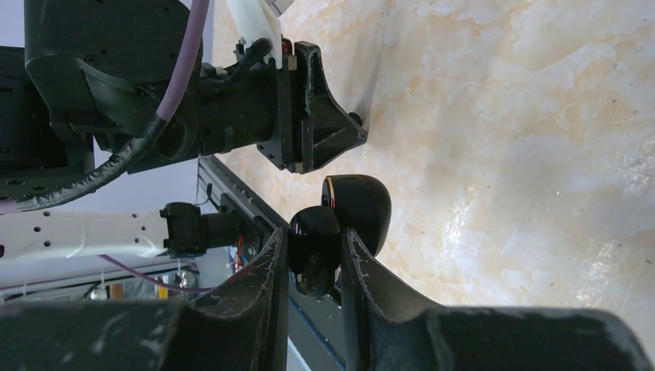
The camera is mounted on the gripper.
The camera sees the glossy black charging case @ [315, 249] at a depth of 11.8 centimetres.
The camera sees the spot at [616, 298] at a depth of 17.4 centimetres.
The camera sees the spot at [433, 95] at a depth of 26.2 centimetres.
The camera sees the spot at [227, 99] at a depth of 23.2 centimetres.
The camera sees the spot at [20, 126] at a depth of 17.6 centimetres.
